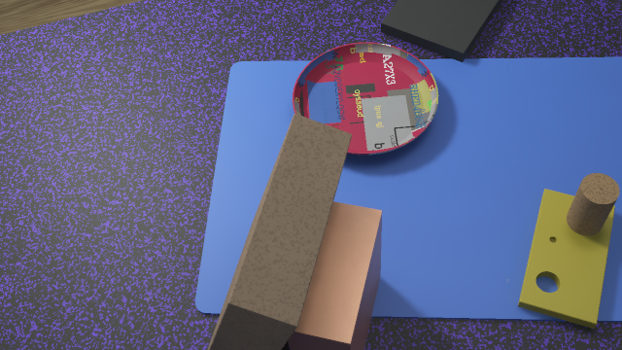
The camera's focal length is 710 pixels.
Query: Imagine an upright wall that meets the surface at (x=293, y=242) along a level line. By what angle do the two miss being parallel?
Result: 72°
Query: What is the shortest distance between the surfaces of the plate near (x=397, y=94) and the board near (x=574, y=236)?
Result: 11.1 cm
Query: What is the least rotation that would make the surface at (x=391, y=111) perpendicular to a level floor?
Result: 90°
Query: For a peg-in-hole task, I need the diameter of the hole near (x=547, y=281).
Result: 1.8 cm
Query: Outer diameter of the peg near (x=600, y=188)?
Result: 2.8 cm
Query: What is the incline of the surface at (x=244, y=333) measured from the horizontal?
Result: 90°
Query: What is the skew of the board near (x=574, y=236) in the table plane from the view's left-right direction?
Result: 70°
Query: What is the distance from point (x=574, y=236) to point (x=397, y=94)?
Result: 20.5 cm
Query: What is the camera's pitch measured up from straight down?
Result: 35°
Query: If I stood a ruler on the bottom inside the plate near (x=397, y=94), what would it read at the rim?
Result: 1.3 cm
